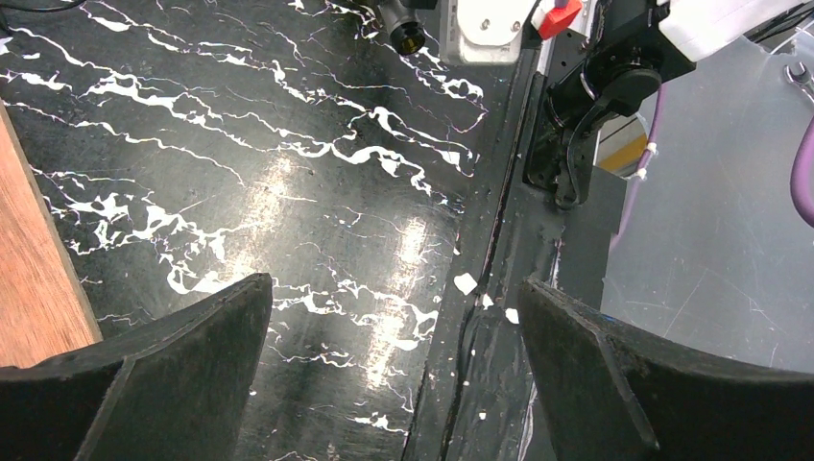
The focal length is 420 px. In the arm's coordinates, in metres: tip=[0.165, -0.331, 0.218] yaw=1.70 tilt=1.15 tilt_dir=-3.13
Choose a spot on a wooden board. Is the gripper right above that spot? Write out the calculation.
Wooden board: at (49, 327)
Where the gripper would land: (333, 317)
Gap right in the image ≈ -0.193 m
Gap up in the image ≈ -0.012 m
Image right, in the arm's axes = (cos(yaw), sin(yaw)) = (cos(1.70), sin(1.70)) = (-0.129, 0.992)
Image up, in the arm's axes = (-sin(yaw), cos(yaw)) = (-0.992, -0.129)
Move = gap right × image right + gap up × image up = -0.193 × (-0.129, 0.992) + (-0.012) × (-0.992, -0.129) = (0.037, -0.190) m
Target = tip + move = (0.165, -0.331) + (0.037, -0.190) = (0.202, -0.521) m
Length of the move = √(0.037² + (-0.190)²) = 0.194 m
Lined up (within 0.02 m)? 0.194 ≥ 0.02, so no
